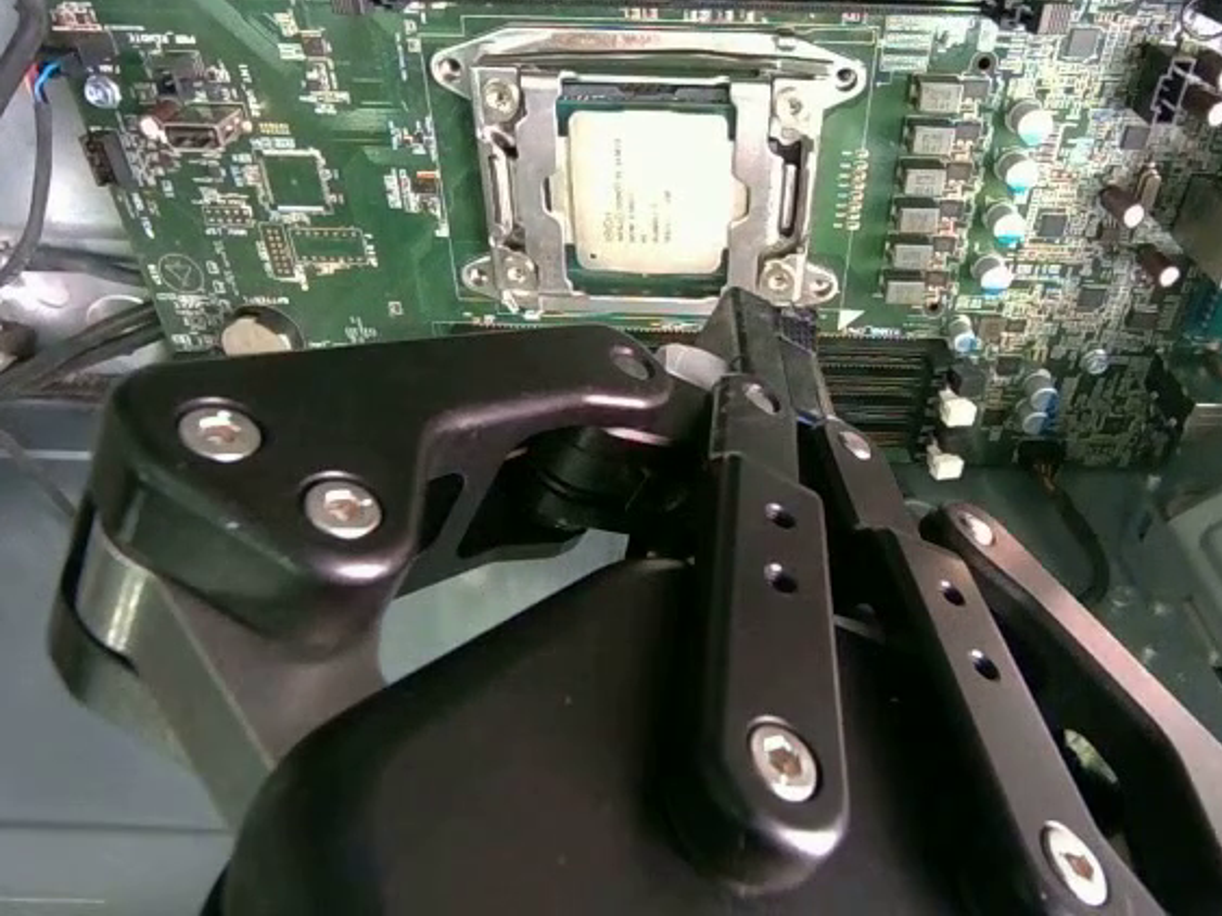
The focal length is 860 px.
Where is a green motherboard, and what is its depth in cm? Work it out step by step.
Pixel: (413, 103)
Edges: (94, 169), (1218, 169)
Span in pixels = 1218 - 94 = 1124 px
Real span ~ 28.5 cm
Depth = focal length * real span / span in pixels = 860 * 28.5 / 1124 = 21.8 cm
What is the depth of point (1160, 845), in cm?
8.2
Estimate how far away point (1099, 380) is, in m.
0.25
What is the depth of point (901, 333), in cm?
24.5
